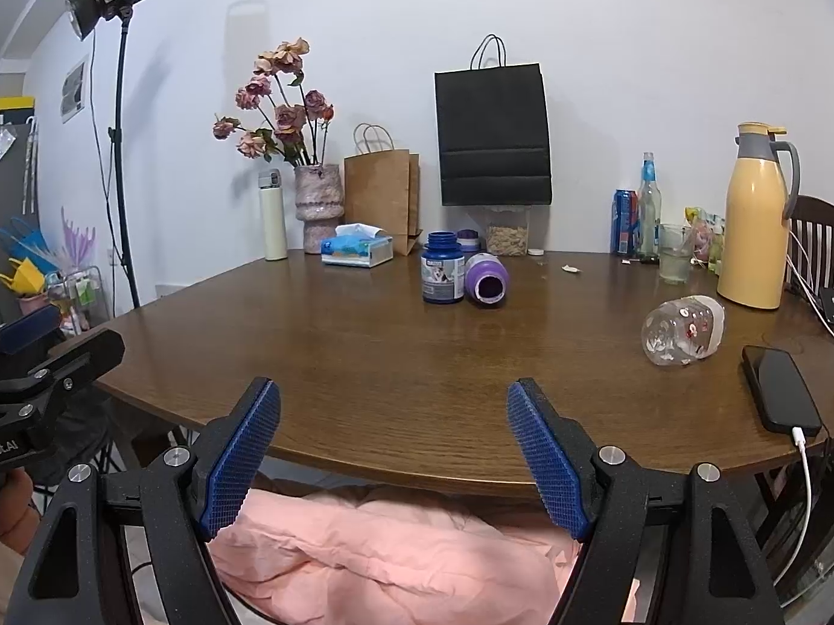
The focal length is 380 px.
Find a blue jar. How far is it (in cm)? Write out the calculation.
Location: (443, 274)
Edges: (420, 267), (464, 267)
Size in pixels = 464 - 420 = 44 px
Real size ~ 6.0 cm
Depth = focal length * real size / size in pixels = 380 * 6.0 / 44 = 51.8 cm
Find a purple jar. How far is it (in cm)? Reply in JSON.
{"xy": [487, 279], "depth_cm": 48.2}
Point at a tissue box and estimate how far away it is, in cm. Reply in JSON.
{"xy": [356, 246], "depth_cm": 76.1}
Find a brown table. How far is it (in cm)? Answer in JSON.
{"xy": [400, 355], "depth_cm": 36.0}
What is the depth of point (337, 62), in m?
0.885
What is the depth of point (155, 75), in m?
1.059
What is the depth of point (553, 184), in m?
0.827
